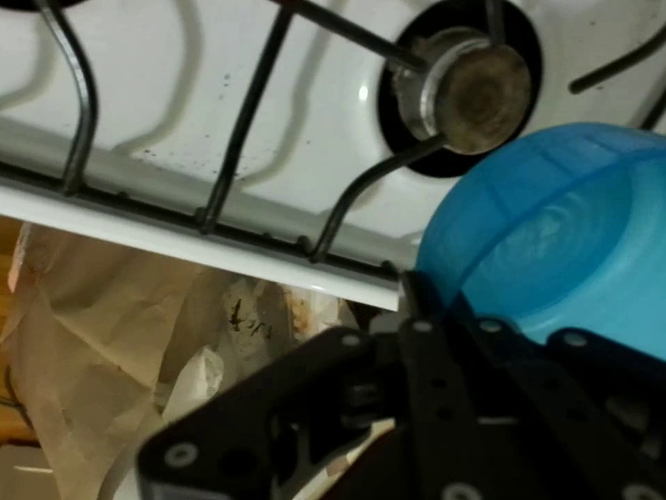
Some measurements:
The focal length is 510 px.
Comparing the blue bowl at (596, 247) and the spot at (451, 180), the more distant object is the spot at (451, 180).
